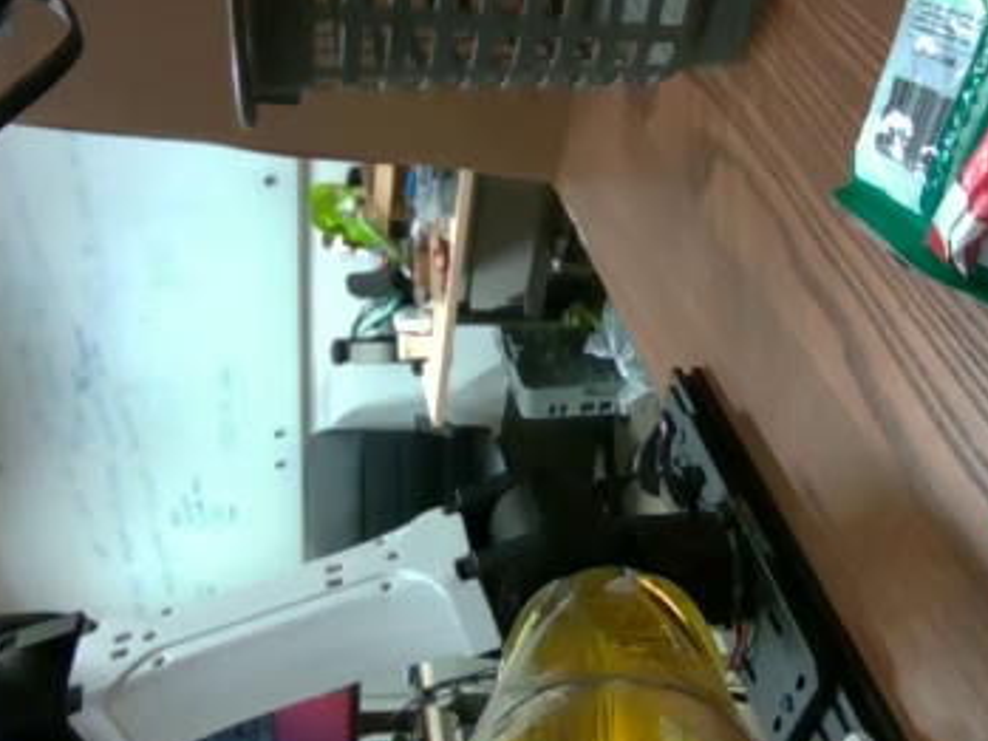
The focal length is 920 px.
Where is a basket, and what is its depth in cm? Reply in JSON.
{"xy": [372, 18], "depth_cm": 44.8}
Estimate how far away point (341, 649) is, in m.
0.420
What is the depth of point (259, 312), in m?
2.721
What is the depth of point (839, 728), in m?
0.426
